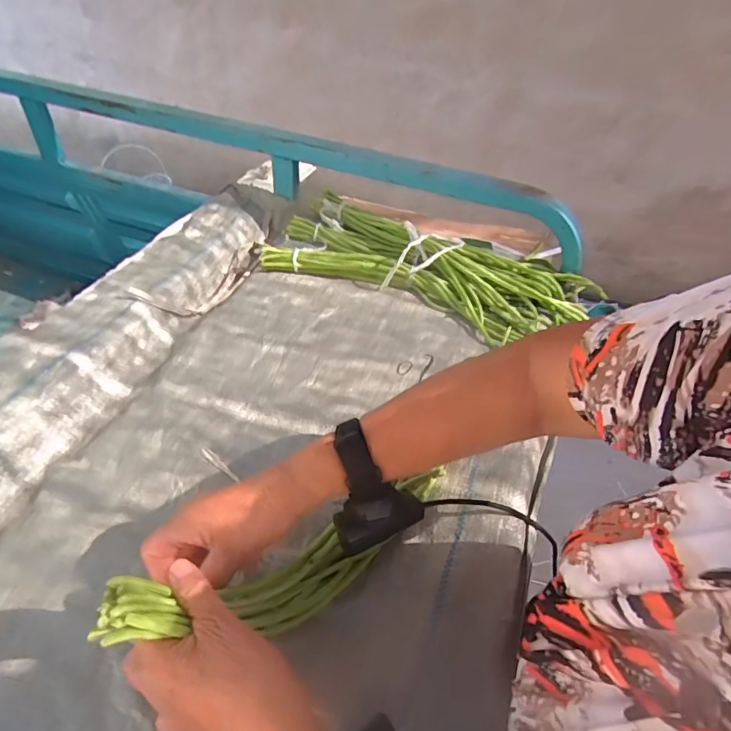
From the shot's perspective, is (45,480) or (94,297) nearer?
(45,480)

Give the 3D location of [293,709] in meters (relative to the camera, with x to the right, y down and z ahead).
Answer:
(-0.041, 0.194, 0.276)

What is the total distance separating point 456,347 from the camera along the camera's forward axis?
2.143 feet

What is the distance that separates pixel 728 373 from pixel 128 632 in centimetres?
35.4

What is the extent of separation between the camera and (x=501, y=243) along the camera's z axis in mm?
863

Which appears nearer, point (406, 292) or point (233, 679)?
point (233, 679)

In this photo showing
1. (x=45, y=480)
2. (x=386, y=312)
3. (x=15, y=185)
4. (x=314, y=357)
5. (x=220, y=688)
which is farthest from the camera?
(x=15, y=185)

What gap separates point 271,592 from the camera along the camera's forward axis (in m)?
0.374

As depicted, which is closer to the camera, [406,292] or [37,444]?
[37,444]

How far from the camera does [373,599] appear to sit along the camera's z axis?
15.92 inches

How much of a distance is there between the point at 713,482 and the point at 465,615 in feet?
0.823

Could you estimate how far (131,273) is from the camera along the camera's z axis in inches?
28.65

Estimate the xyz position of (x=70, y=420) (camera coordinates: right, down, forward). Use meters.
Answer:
(-0.328, 0.061, 0.559)

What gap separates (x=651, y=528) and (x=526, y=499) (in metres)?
0.237

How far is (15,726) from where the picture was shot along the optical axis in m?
0.345

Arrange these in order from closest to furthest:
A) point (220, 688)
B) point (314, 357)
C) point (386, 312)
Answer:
point (220, 688) < point (314, 357) < point (386, 312)

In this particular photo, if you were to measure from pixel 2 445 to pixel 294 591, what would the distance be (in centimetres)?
34.7

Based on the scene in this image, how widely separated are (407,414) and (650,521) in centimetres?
17.2

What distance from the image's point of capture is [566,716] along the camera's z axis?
242 millimetres

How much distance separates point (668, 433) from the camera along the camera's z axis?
27.8 cm

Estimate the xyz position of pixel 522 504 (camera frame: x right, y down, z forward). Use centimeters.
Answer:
(15.4, 13.7, 47.6)

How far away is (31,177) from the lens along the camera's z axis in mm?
1086

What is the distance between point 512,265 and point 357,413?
13.82 inches
